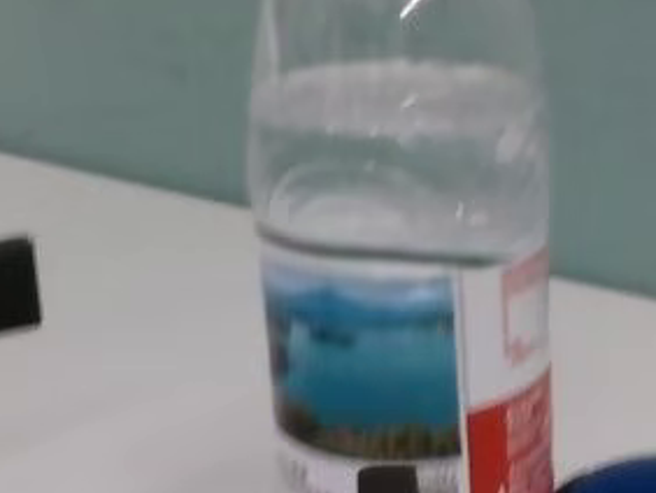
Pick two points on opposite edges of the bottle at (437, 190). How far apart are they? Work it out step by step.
True span ≈ 6.2 cm
Endpoints: (250, 195), (550, 188)
Span in the image = √((550 − 250)² + (195 − 188)²) = 300 px
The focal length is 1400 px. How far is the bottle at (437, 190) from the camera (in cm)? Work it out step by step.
Depth = focal length × true span ÷ span in the image = 1400 × 6.2 ÷ 300 = 28.9 cm
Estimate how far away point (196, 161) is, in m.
0.77
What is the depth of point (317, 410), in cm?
28.9
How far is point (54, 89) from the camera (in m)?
0.84
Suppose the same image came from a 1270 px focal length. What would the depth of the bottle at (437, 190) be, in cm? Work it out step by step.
Depth = focal length × true span ÷ span in the image = 1270 × 6.2 ÷ 300 = 26.2 cm
